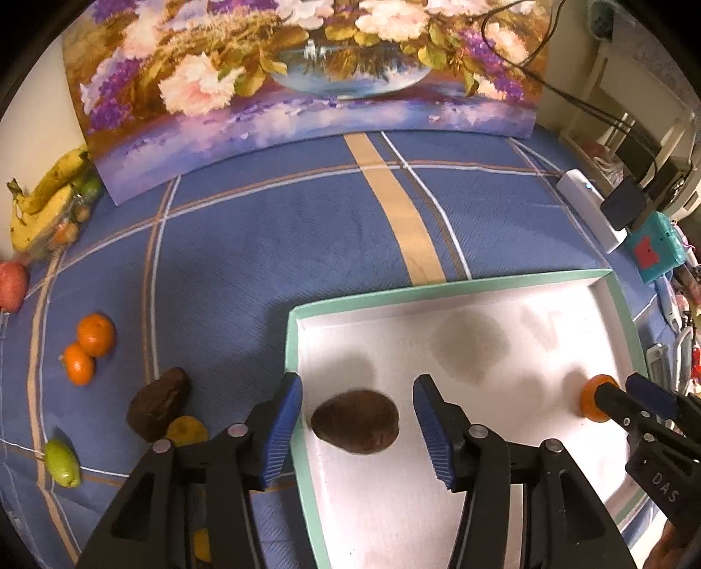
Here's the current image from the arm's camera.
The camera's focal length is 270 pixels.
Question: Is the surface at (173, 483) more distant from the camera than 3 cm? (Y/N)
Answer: Y.

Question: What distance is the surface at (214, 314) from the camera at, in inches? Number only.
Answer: 6.5

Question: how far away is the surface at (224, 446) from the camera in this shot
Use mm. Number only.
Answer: 67

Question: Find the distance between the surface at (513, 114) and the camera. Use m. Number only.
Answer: 0.254

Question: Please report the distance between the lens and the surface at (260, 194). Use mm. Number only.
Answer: 209

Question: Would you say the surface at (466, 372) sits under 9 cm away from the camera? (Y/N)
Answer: N.

